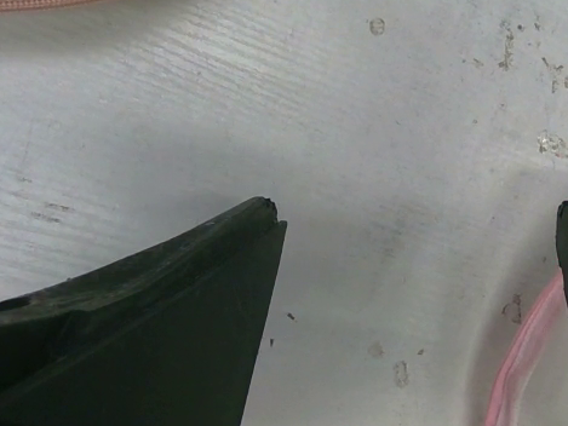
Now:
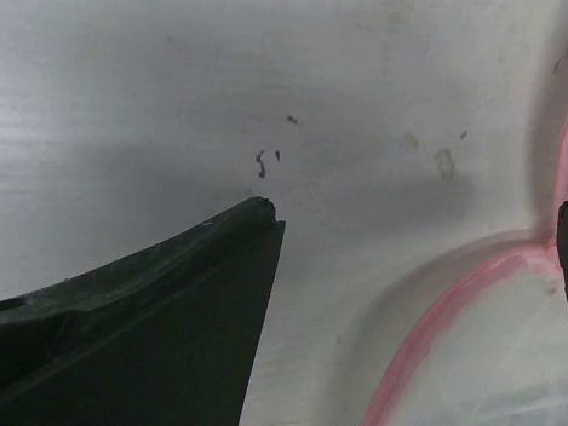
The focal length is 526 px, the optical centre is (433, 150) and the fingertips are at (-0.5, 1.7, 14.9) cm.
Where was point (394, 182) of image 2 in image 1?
[356, 381]
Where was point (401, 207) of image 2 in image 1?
[357, 405]
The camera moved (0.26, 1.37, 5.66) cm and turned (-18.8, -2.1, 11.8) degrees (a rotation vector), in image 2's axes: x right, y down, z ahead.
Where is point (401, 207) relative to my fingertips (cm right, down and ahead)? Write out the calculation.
Same point in image 1: (357, 405)
Lens distortion: small, but there's too little parallax to triangulate reliably
Depth ~ 18.3 cm
Right of the camera = (x - centre x) * depth / focal length = (401 - 433) * 18.3 / 526 = -1.1 cm
Down from the camera = (y - centre y) * depth / focal length = (207 - 150) * 18.3 / 526 = 2.0 cm
From the fingertips = (right, down, depth) - fingertips = (-1.1, 2.0, 18.3) - (-0.5, 1.7, 14.9) = (-0.6, 0.3, 3.4) cm
Between the fingers? no
